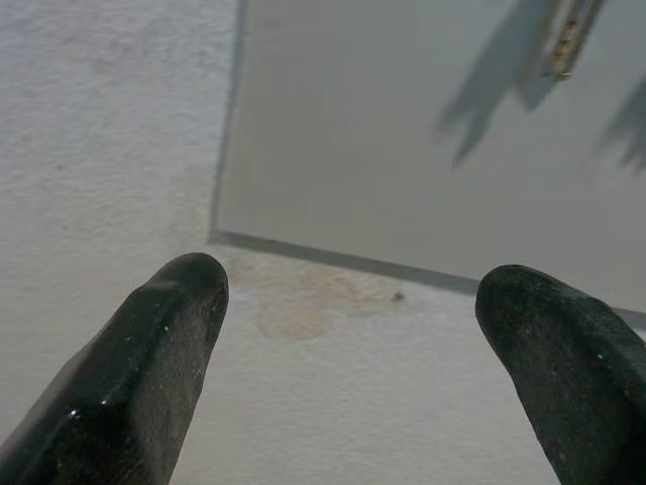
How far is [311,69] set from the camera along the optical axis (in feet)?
0.504

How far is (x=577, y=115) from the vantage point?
0.520ft

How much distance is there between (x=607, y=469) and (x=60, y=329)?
9.48 inches

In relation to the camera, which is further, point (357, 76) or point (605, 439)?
point (357, 76)

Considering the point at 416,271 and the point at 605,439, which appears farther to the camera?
the point at 416,271

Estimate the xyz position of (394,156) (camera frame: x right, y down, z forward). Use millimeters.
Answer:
(28, -37, 168)

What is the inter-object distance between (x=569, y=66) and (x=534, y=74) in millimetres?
12

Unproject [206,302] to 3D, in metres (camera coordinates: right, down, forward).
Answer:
(-0.026, 0.012, 0.086)

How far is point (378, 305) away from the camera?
0.206m

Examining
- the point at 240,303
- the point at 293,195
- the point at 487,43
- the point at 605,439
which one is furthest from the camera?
the point at 240,303

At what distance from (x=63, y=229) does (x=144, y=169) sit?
0.175 ft

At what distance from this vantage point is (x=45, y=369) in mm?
228

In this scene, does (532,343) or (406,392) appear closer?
(532,343)

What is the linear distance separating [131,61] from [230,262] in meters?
0.093

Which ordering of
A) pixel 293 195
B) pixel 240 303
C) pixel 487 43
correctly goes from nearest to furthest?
pixel 487 43, pixel 293 195, pixel 240 303

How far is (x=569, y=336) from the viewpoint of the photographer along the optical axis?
0.230ft

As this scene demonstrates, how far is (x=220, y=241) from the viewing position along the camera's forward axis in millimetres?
190

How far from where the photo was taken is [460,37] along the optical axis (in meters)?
0.147

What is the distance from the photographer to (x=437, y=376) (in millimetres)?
227

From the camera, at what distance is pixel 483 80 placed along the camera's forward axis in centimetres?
15.3

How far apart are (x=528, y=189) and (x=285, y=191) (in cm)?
10.4

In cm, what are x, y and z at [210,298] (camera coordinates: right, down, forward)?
(-2.5, 1.2, 8.9)

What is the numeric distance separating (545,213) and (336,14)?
120mm
